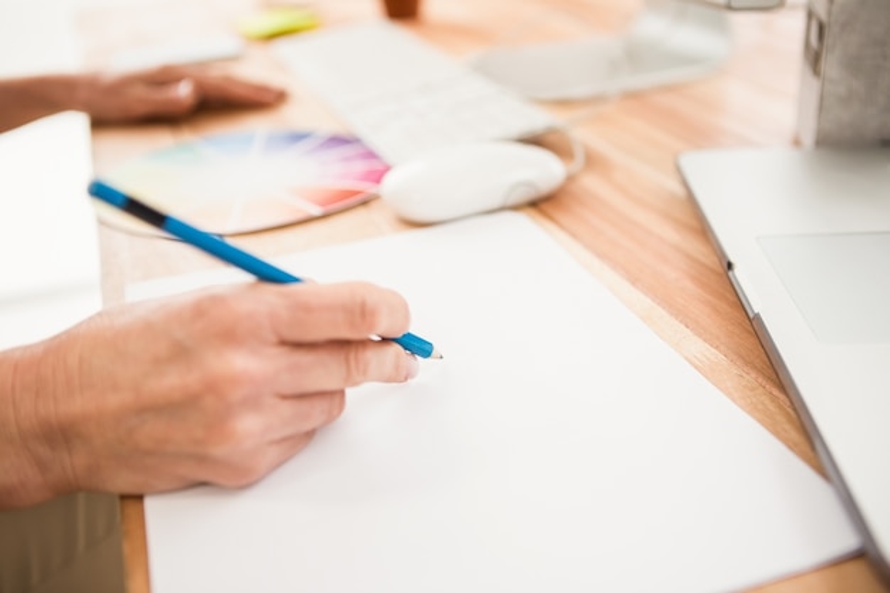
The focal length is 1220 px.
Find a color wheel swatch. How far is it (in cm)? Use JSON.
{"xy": [250, 181], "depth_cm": 74.4}
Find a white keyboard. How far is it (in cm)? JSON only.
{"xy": [407, 91], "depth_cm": 84.6}
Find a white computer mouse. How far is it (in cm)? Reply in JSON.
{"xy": [471, 179], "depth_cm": 67.3}
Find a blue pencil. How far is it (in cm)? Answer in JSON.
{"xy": [226, 250], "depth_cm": 52.4}
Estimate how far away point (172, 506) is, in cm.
50.6
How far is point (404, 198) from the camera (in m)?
0.669
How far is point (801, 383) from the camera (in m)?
0.515
